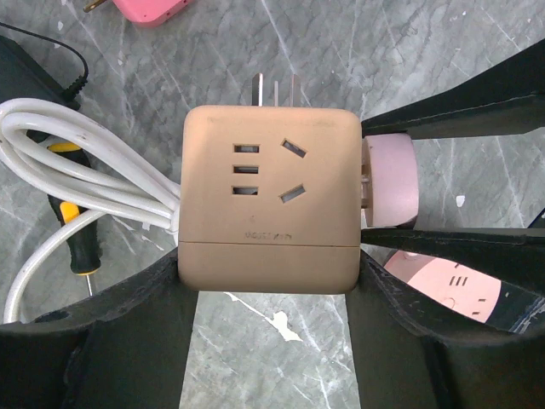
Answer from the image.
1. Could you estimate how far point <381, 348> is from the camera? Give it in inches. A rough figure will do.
~3 inches
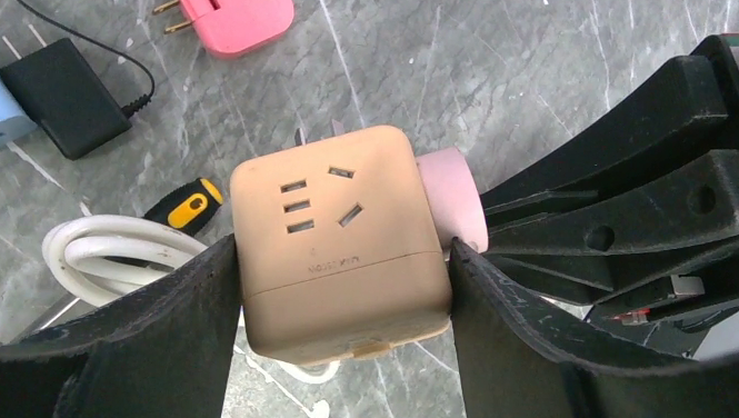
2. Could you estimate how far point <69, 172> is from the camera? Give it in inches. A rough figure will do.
~10 inches
